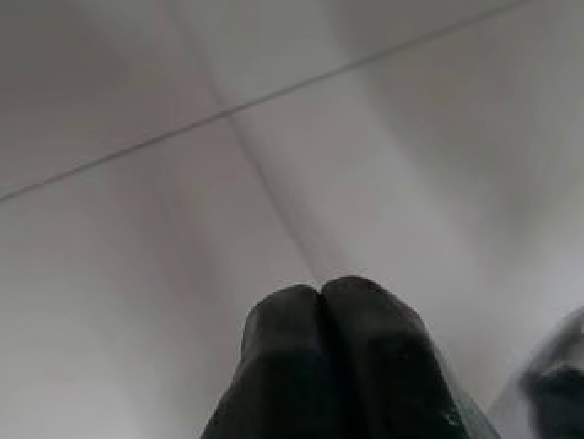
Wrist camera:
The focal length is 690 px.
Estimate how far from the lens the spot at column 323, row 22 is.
Estimated at 87.5 cm.
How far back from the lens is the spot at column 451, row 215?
81.9 cm from the camera.
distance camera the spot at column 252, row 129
It's 81.9 cm away.
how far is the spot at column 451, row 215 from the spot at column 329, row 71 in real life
Around 23.2 cm, point to point.
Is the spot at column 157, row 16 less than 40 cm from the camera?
No
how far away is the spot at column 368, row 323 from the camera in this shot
It's 7.6 cm away.
